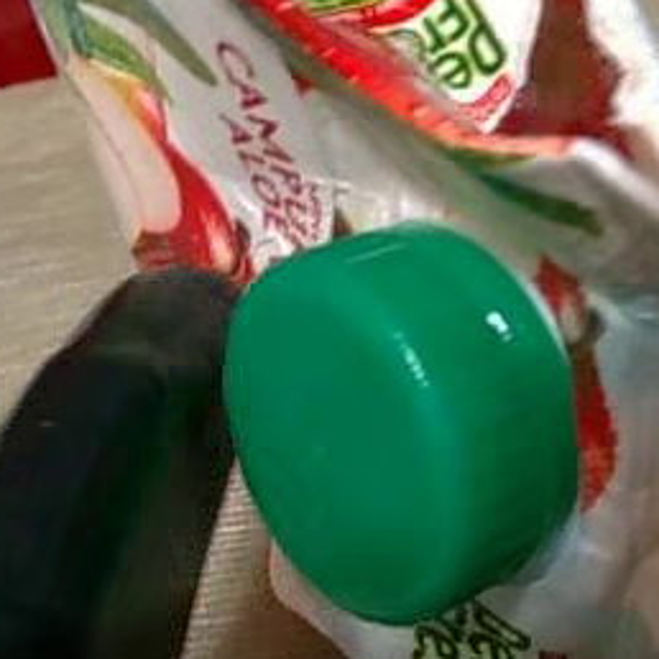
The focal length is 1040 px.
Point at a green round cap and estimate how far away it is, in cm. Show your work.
Location: (399, 376)
Edges: (344, 241), (468, 595)
Apparent size = sqrt((468 - 344)**2 + (595 - 241)**2) = 375 px
Actual size ~ 2.7 cm
Distance from the camera = focal length * actual size / apparent size = 1040 * 2.7 / 375 = 7.5 cm
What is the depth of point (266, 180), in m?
0.11
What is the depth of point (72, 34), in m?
0.12
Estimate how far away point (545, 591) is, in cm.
8.3
